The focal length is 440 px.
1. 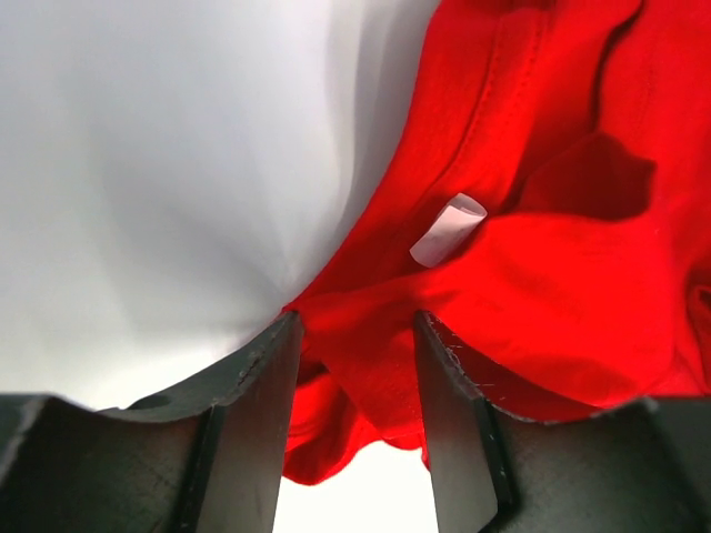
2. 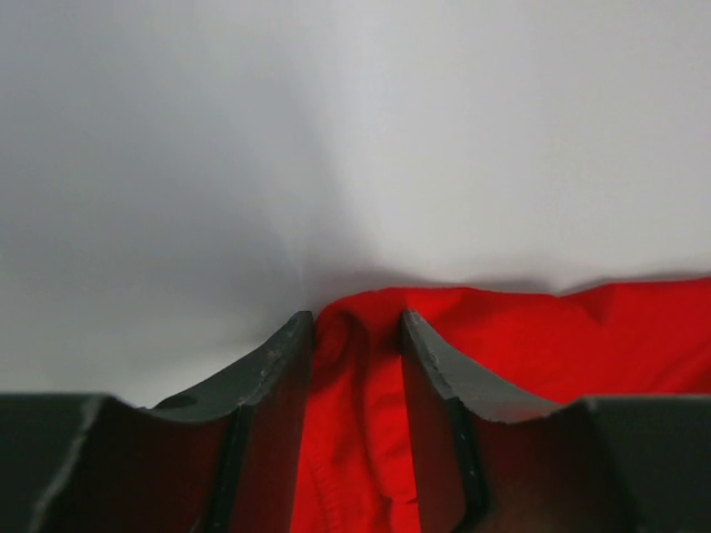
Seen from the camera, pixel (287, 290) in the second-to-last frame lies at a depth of 146 mm.
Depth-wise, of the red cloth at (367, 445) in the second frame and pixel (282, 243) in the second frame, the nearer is pixel (282, 243) in the second frame.
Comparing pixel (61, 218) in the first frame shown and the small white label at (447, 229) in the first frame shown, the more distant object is the small white label at (447, 229) in the first frame shown.
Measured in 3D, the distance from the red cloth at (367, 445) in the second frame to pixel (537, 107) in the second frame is 142 mm.
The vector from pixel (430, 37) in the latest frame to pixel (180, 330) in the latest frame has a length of 121 mm.
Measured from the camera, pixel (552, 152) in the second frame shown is 172 mm away.
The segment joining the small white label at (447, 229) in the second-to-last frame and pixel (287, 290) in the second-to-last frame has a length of 56 mm.
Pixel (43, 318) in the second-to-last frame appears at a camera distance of 124 mm.
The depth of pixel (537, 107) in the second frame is 162 mm.
